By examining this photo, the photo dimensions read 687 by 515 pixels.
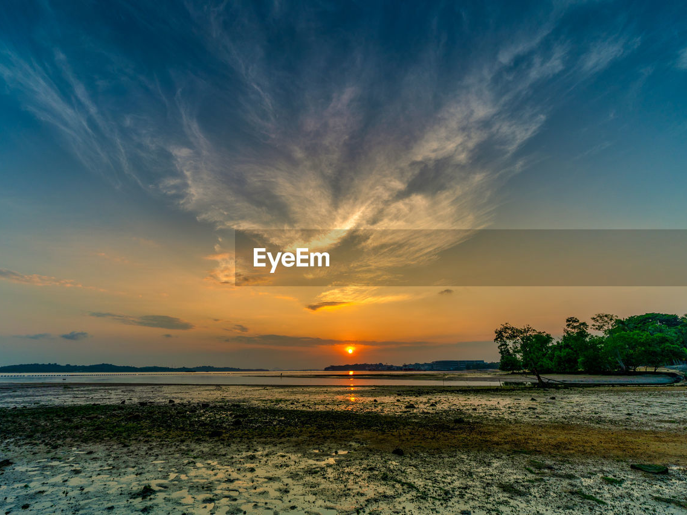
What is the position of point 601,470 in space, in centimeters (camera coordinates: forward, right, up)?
(1070, 874, -725)

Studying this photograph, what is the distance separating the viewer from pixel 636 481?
9.64 m

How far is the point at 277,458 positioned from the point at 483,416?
15.8 metres

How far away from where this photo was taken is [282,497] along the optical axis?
29.4ft

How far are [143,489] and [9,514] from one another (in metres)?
2.82

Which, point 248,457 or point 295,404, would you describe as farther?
point 295,404

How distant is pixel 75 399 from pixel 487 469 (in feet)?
145

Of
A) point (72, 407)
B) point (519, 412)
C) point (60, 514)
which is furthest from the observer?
point (72, 407)

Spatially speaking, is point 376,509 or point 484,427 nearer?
point 376,509

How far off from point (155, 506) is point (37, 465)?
7671mm

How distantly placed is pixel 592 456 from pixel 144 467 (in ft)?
55.2

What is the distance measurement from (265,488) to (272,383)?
68670 millimetres

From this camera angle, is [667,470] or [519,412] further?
[519,412]

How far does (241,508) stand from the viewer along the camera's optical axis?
8321 millimetres

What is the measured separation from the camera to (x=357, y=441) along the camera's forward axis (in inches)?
613

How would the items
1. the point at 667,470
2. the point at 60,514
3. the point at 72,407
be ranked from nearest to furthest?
the point at 60,514
the point at 667,470
the point at 72,407

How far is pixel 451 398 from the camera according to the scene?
34.3 m

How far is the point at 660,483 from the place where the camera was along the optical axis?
9422mm

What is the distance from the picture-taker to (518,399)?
31.5 meters

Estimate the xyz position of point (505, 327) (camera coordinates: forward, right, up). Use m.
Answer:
(57.89, 29.42, -13.02)

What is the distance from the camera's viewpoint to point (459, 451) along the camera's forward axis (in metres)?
13.2

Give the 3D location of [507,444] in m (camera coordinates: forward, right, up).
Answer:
(14.30, 7.36, -8.45)

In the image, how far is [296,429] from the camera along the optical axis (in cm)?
1852
